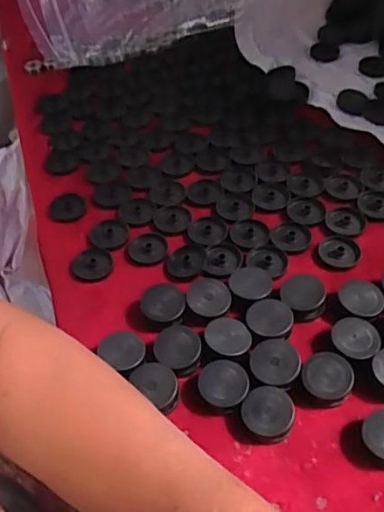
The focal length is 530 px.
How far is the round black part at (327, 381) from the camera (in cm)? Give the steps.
Edge pixels: (300, 378), (354, 378)
Actual size ≈ 3.6 cm
Size in pixels = 354 - 300 = 54 px
Depth = focal length · actual size / size in pixels = 530 · 3.6 / 54 = 35.3 cm
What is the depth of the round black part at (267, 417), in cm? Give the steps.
Edge pixels: (267, 386), (267, 442)
Actual size ≈ 3.6 cm
Size in pixels = 442 - 386 = 56 px
Depth = focal length · actual size / size in pixels = 530 · 3.6 / 56 = 34.1 cm
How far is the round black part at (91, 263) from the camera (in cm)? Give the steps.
Edge pixels: (69, 266), (113, 266)
Actual size ≈ 3.6 cm
Size in pixels = 113 - 69 = 44 px
Depth = focal length · actual size / size in pixels = 530 · 3.6 / 44 = 43.4 cm
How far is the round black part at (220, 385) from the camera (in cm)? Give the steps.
Edge pixels: (196, 385), (249, 385)
Actual size ≈ 3.6 cm
Size in pixels = 249 - 196 = 53 px
Depth = focal length · actual size / size in pixels = 530 · 3.6 / 53 = 36.0 cm
